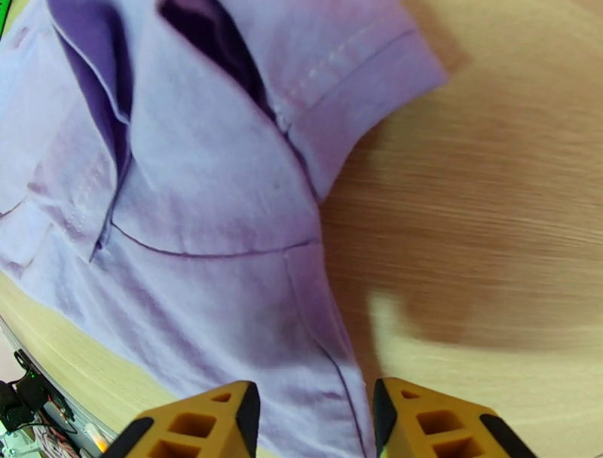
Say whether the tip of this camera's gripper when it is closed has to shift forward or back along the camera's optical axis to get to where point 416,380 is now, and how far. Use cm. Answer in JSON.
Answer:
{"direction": "forward", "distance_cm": 1.9}

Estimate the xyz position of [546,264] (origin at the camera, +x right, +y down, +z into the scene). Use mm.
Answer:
(77, 9, 81)

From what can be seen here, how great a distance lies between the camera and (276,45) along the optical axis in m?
0.07

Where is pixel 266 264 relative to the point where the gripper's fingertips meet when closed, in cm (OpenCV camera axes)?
(-1.7, -4.0, 1.2)

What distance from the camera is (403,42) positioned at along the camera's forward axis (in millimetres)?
71

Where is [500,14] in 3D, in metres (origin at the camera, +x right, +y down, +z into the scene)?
(0.056, -0.066, 0.061)

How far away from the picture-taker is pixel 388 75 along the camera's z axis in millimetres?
76

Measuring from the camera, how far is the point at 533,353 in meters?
0.09

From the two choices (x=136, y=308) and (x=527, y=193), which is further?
(x=136, y=308)

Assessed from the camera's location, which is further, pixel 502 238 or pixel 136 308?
pixel 136 308

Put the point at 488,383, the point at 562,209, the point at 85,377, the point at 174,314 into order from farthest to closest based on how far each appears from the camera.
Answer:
the point at 85,377, the point at 174,314, the point at 488,383, the point at 562,209

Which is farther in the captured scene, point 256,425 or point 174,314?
point 174,314

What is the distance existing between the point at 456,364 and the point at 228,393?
8.1cm

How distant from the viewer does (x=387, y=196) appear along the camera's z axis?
3.60 inches

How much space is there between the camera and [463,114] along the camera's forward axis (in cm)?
7.7

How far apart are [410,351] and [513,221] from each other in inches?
2.28

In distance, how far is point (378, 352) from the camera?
10.9cm

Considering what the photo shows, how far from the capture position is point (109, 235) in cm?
12.9

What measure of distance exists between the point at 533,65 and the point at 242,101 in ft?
0.29

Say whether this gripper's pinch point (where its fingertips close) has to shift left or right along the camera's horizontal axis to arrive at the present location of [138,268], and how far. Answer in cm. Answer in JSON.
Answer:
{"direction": "left", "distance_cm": 8.1}

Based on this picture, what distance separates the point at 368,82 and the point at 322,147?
0.02m

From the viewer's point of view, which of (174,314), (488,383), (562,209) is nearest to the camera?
(562,209)

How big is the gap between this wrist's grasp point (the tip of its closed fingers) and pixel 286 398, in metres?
0.04

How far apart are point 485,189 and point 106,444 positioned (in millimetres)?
520

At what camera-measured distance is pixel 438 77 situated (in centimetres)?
7.5

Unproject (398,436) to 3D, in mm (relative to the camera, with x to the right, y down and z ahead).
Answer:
(21, 48, 63)

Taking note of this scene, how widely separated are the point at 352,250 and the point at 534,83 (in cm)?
8.0
